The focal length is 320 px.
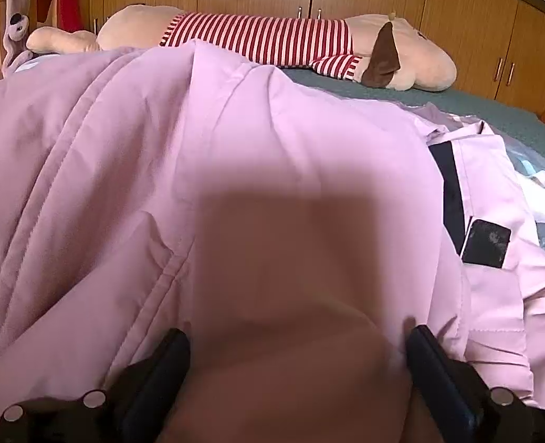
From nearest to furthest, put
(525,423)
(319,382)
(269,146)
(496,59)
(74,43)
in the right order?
(525,423) < (319,382) < (269,146) < (74,43) < (496,59)

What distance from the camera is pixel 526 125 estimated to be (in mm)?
770

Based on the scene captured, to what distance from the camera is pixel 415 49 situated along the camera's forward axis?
28.86 inches

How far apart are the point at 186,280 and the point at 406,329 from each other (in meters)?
0.084

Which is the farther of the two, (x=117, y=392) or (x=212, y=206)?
(x=212, y=206)

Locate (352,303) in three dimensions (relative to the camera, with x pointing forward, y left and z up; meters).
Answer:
(0.114, -0.029, -0.030)

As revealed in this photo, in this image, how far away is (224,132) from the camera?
5.84 inches

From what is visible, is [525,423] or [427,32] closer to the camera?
[525,423]

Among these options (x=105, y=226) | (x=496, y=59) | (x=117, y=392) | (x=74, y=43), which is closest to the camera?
(x=117, y=392)

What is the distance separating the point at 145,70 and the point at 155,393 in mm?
148

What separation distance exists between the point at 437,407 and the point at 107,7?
140.8cm

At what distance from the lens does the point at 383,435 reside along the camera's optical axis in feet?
0.281

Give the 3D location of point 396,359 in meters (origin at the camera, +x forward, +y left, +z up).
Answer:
(0.102, -0.044, -0.049)

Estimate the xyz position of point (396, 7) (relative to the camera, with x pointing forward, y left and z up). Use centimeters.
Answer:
(88.9, -40.3, 75.5)

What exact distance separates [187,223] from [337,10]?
1106mm

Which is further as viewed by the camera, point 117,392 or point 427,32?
point 427,32

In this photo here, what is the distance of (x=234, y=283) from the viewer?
11.7 centimetres

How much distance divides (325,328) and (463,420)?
58 mm

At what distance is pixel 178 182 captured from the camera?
13.9cm

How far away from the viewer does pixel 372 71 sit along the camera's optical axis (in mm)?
732

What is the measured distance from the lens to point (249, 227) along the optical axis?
0.420 feet

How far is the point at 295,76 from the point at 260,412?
79.6 centimetres

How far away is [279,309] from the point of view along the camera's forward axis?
0.111 metres
